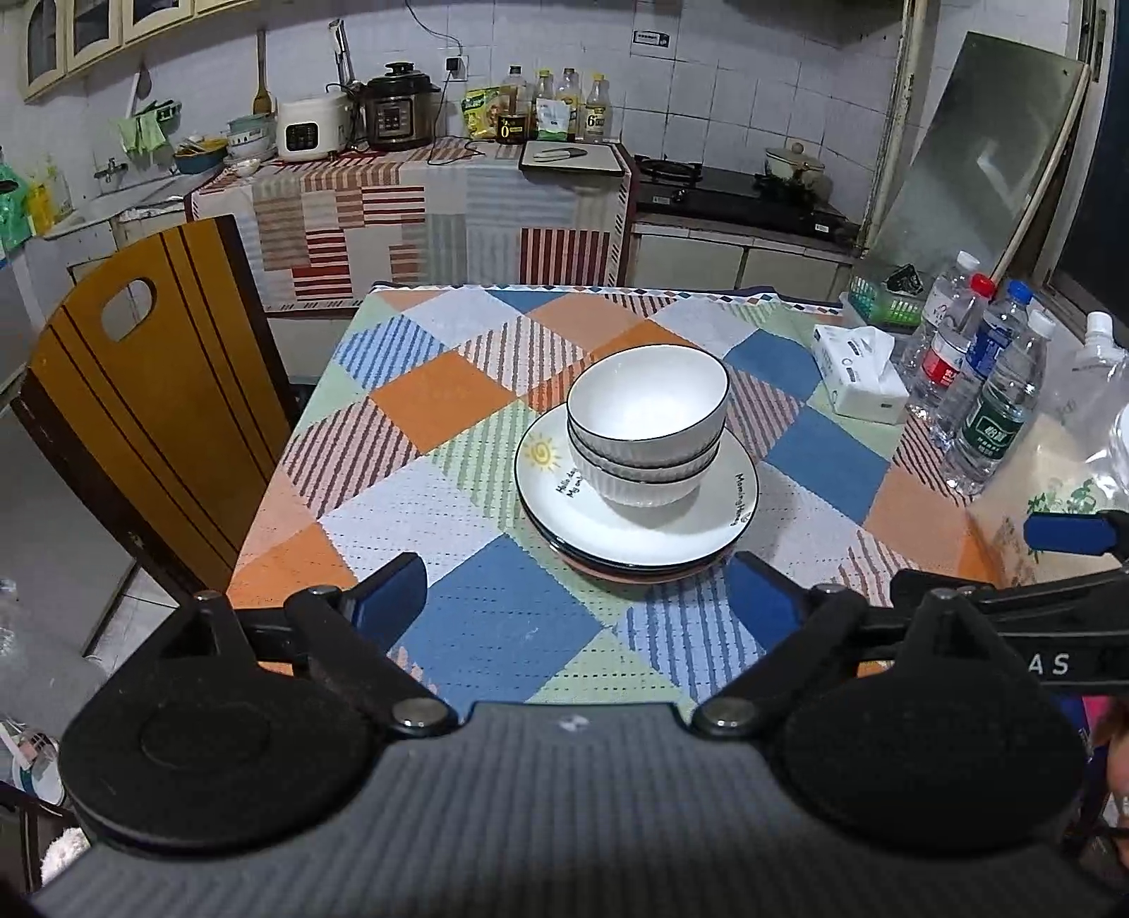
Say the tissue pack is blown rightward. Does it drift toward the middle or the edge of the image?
the edge

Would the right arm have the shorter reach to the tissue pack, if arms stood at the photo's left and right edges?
yes

